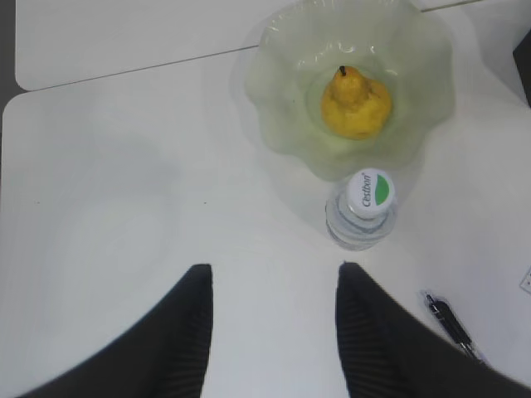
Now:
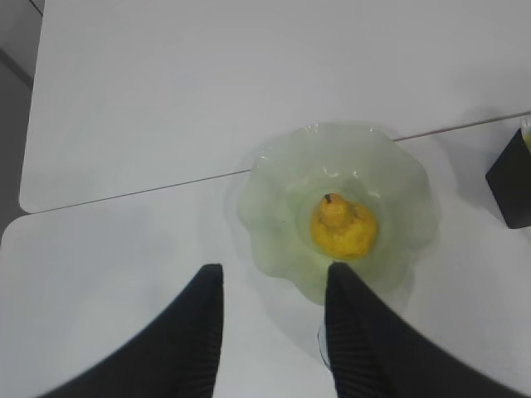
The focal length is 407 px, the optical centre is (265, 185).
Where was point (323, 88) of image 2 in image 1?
out of view
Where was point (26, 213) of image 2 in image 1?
[23, 91]
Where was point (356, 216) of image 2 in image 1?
[371, 92]
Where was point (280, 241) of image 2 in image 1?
[289, 121]
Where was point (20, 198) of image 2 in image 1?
[16, 75]
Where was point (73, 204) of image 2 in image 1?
[72, 81]
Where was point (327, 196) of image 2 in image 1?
[341, 68]
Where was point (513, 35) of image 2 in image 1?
out of view
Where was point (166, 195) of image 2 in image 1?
[169, 72]
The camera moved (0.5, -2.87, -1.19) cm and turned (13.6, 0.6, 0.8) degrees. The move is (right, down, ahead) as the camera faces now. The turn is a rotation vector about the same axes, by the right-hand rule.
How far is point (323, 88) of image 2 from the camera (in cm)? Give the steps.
In image 1: out of view, so can't triangulate
Depth by eye ≈ 60.3 cm
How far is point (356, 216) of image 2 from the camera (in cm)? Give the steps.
In image 1: (371, 92)
Lens distortion: small
With the camera's turn undone = (371, 92) rotated by (-13.6, -0.6, -0.8) degrees = (363, 189)
Disparity in y = 189 - 216 = -27 px
Pixels from centre = 189 - 185 = 4 px
Depth = (focal length × move down - pixels from centre × move ahead) / disparity = (407 × (-2.87) - 4 × (-1.19)) / (-27) = (-1168.09 - (-4.76)) / (-27) = -1163.33 / (-27) = 43.1 cm
